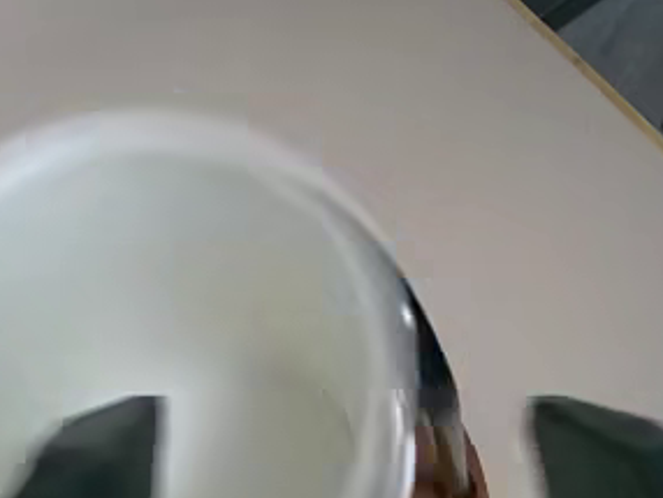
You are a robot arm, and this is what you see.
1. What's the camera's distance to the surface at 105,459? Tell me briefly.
It's roughly 7.8 centimetres from the lens.
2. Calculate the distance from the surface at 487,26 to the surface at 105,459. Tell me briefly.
24.0 centimetres or so.
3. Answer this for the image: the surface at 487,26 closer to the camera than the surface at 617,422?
no
